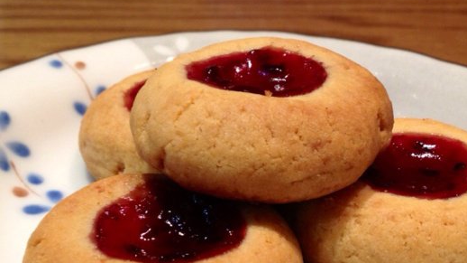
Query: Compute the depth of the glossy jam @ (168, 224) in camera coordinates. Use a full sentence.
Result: Measured from the camera, the glossy jam @ (168, 224) is 192 millimeters away.
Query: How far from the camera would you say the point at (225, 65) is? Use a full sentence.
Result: The estimated depth of the point at (225, 65) from the camera is 207 millimeters.
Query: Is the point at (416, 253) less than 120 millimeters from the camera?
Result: no
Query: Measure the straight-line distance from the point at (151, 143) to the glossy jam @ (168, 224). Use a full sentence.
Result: The distance of the point at (151, 143) from the glossy jam @ (168, 224) is about 15 millimeters.
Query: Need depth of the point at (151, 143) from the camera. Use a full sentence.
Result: In camera coordinates, the point at (151, 143) has a depth of 194 millimeters.
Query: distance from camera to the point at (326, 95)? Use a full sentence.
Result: The photo places the point at (326, 95) at a depth of 195 millimeters.
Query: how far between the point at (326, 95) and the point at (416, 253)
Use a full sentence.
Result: In the real scene, the point at (326, 95) and the point at (416, 253) are separated by 33 millimeters, point to point.
